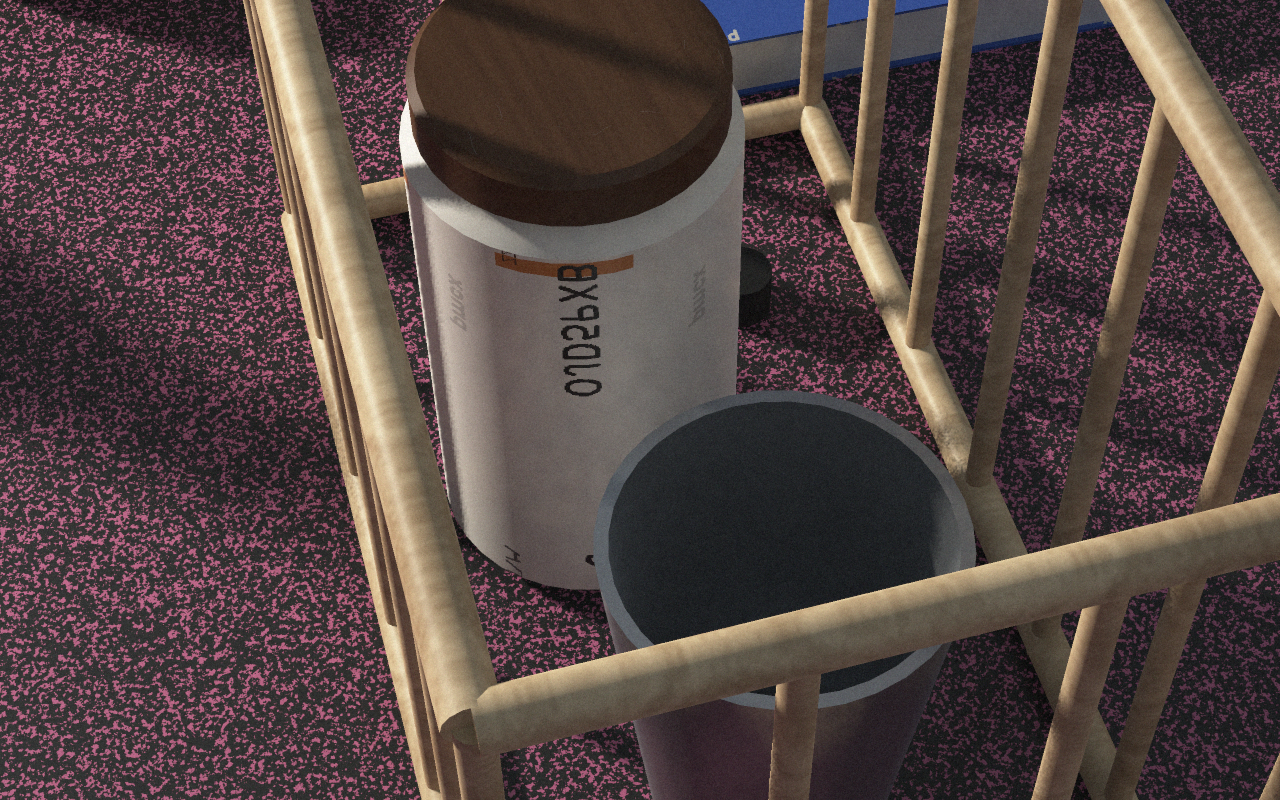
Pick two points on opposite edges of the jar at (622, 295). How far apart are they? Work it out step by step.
True span ≈ 7.2 cm
Opposite edges: (420, 295), (738, 295)
Span in pixels = 738 − 420 = 318 px
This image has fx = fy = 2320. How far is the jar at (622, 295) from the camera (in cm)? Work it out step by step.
Distance = focal length × true span ÷ span in pixels = 2320 × 7.2 ÷ 318 = 52.5 cm
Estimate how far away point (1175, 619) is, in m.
0.473
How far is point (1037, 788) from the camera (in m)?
0.412
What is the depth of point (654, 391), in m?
0.522
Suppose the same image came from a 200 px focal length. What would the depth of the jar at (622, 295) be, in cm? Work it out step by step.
Distance = focal length × true span ÷ span in pixels = 200 × 7.2 ÷ 318 = 4.5 cm
